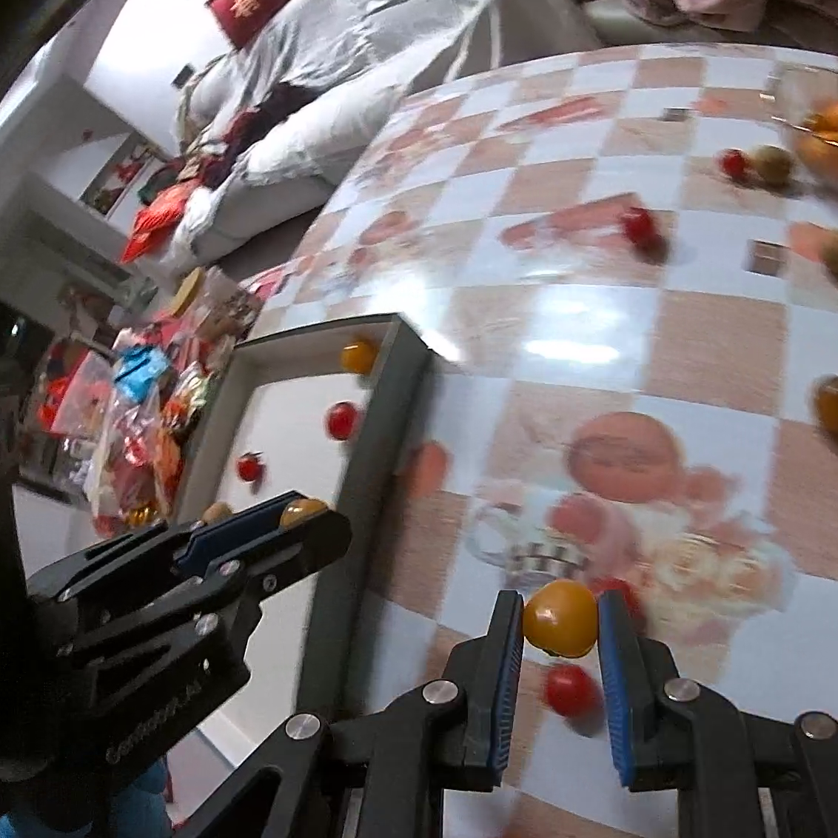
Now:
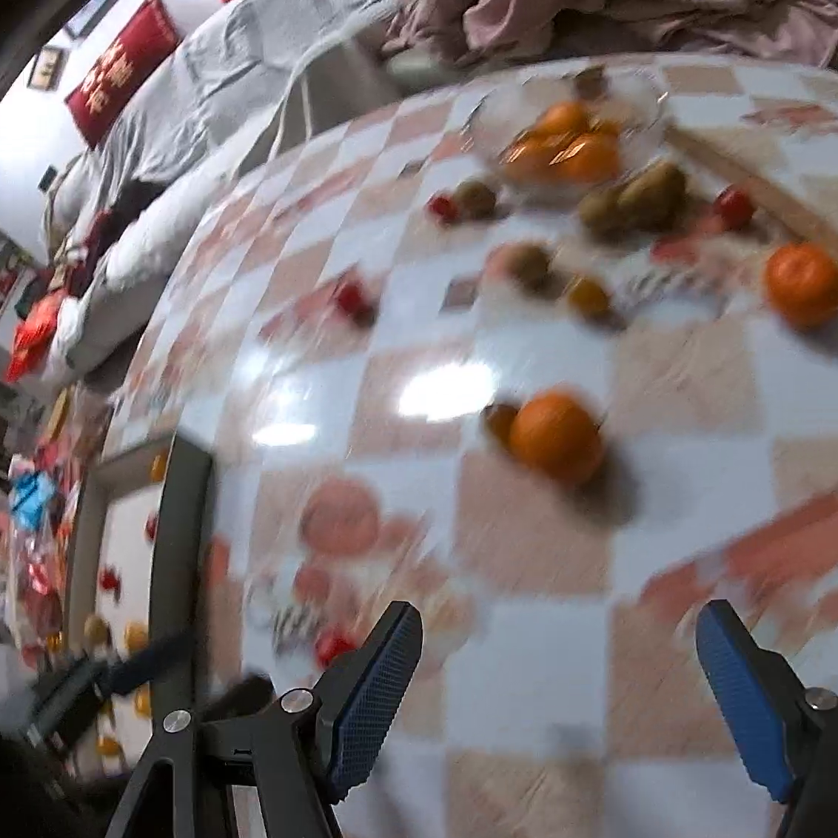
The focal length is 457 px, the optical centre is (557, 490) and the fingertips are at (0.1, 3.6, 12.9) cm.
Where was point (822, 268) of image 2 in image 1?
out of view
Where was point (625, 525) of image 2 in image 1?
out of view
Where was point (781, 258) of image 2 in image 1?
out of view
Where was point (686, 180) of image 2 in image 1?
out of view
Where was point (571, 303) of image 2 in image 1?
out of view
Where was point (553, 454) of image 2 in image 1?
out of view
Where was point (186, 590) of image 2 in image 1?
[377, 495]
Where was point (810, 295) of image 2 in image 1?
out of view
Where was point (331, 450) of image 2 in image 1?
[616, 380]
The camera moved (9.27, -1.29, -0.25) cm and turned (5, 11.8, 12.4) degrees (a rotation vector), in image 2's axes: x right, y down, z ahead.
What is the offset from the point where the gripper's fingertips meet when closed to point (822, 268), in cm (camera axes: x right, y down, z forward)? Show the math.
In image 1: out of view, so can't triangulate
Depth ≈ 15.5 cm
Right of the camera ≈ 11.4 cm
Down from the camera ≈ -9.6 cm
From the fingertips = (right, down, depth) - fingertips = (11.4, -9.6, 15.5) - (0.1, 3.6, 12.9) = (11.3, -13.2, 2.6) cm
Between the fingers? no
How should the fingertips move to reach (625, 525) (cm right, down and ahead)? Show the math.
In image 1: out of view, so can't triangulate
Depth ≈ 17.6 cm
Right of the camera = (x - centre x) × depth / focal length = (625 - 557) × 17.6 / 457 = 2.6 cm
Down from the camera = (y - centre y) × depth / focal length = (525 - 490) × 17.6 / 457 = 1.3 cm
From the fingertips = (right, down, depth) - fingertips = (2.6, 1.3, 17.6) - (0.1, 3.6, 12.9) = (2.5, -2.3, 4.7) cm
Between the fingers? no
